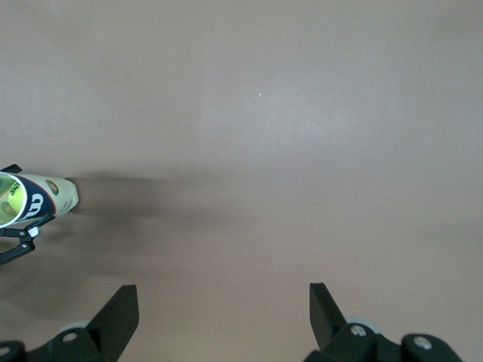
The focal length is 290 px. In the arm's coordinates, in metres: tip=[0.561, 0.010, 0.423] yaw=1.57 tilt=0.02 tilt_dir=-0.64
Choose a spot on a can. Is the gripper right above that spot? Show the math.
Can: at (35, 199)
Going straight down, the gripper lands at: (238, 184)
Error right in the picture ≈ -0.287 m
Error up in the picture ≈ 0.005 m (as if seen from straight overhead; perspective puts the point's pixel below the landing spot)
Picture right, in the arm's axes = (cos(yaw), sin(yaw)) = (cos(1.57), sin(1.57)) = (0.001, 1.000)
Picture up, in the arm's axes = (-sin(yaw), cos(yaw)) = (-1.000, 0.001)
Move = error right * picture right + error up * picture up = -0.287 * (0.001, 1.000) + 0.005 * (-1.000, 0.001) = (-0.005, -0.287) m
Goal = tip + move = (0.561, 0.010) + (-0.005, -0.287) = (0.556, -0.277) m
Length of the move = sqrt((-0.005)^2 + (-0.287)^2) = 0.287 m
Lined up (within 0.02 m)? 0.287 >= 0.02, so no
